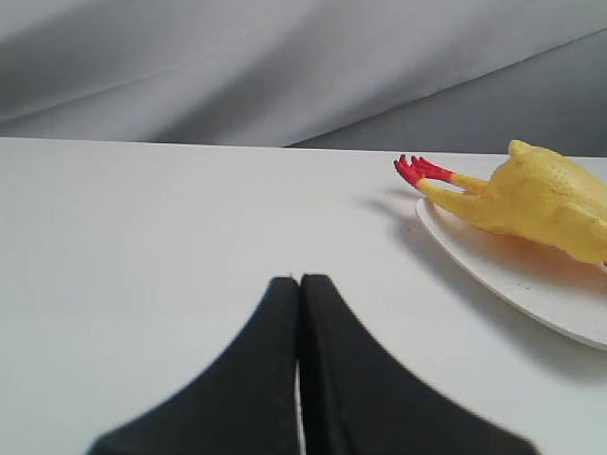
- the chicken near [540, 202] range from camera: 17.3 inches
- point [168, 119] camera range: 33.5 inches
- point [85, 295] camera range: 16.5 inches
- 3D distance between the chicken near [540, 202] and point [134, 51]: 24.3 inches
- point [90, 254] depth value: 18.3 inches
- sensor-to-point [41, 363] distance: 14.1 inches
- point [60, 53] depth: 31.0 inches
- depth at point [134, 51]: 30.9 inches
